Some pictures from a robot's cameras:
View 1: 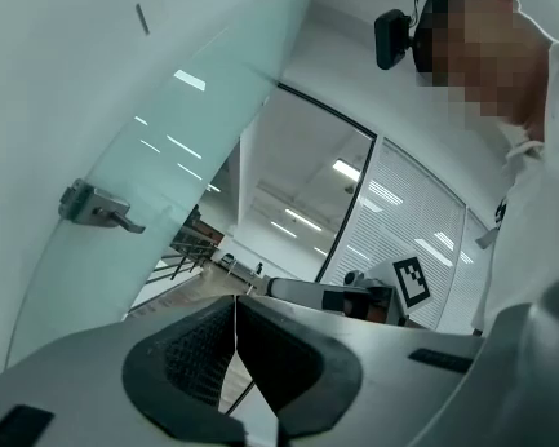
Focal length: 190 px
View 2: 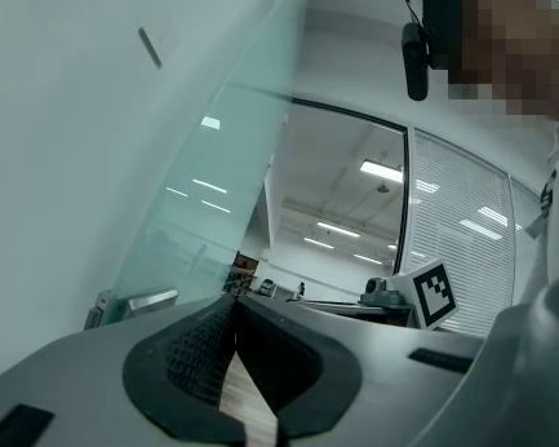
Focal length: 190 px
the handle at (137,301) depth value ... 190 mm
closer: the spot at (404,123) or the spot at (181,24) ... the spot at (181,24)
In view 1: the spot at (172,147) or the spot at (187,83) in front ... the spot at (187,83)
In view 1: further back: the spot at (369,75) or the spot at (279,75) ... the spot at (369,75)
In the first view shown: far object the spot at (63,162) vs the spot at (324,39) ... the spot at (324,39)
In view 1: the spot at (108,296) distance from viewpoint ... 583 mm
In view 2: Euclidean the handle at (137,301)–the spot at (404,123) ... 1705 mm
